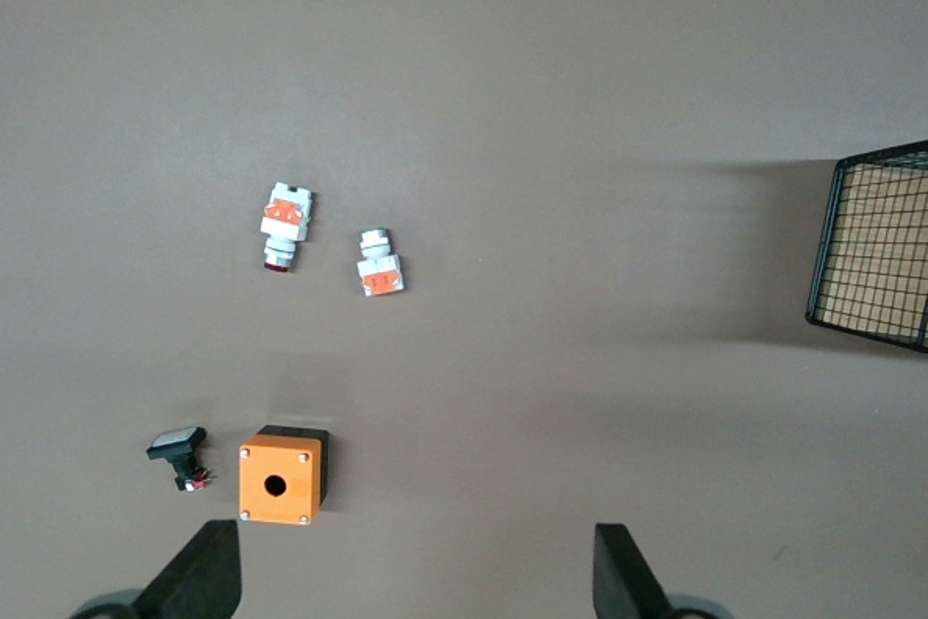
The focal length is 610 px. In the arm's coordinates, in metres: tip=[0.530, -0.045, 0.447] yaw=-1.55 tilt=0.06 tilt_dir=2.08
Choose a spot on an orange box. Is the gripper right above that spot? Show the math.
Orange box: at (281, 461)
Where the gripper would land: (467, 339)
Offset right in the image ≈ -0.177 m
Offset up in the image ≈ -0.109 m
Image right, in the arm's axes = (cos(yaw), sin(yaw)) = (cos(-1.55), sin(-1.55)) = (0.021, -1.000)
Image up, in the arm's axes = (-sin(yaw), cos(yaw)) = (1.000, 0.021)
Move = offset right · image right + offset up · image up = -0.177 · (0.021, -1.000) + (-0.109) · (1.000, 0.021) = (-0.113, 0.175) m
New position = tip + move = (0.530, -0.045) + (-0.113, 0.175) = (0.417, 0.130) m
Distance to move = √((-0.113)² + 0.175²) = 0.208 m
Lined up (within 0.02 m)? 0.208 ≥ 0.02, so no
